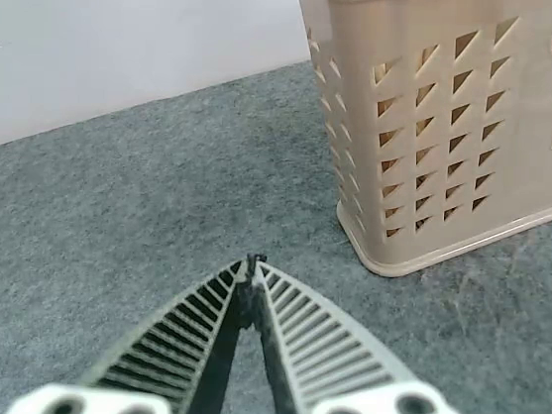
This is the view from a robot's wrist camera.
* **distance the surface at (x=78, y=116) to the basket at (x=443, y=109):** 16.0 inches
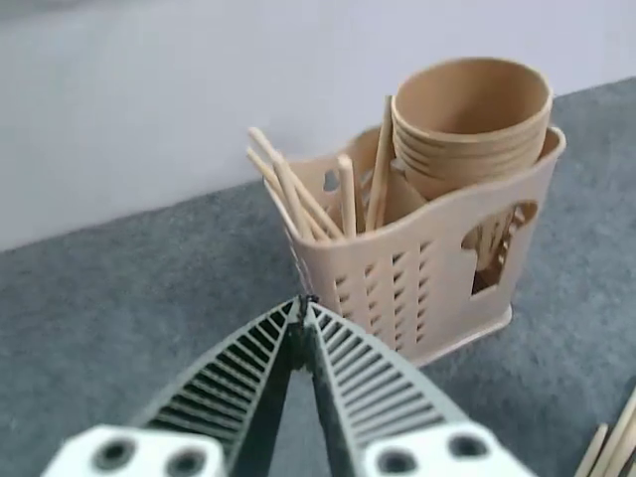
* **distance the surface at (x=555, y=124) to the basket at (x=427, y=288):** 13.4 inches
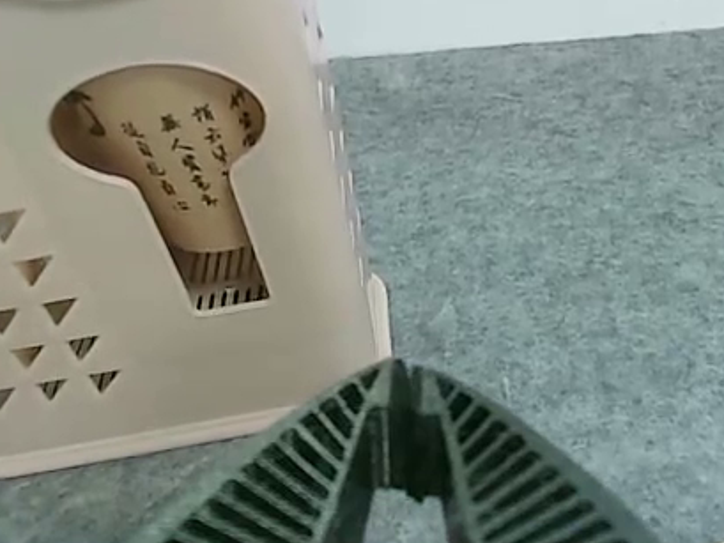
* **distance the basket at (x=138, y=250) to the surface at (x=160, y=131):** 1.4 inches
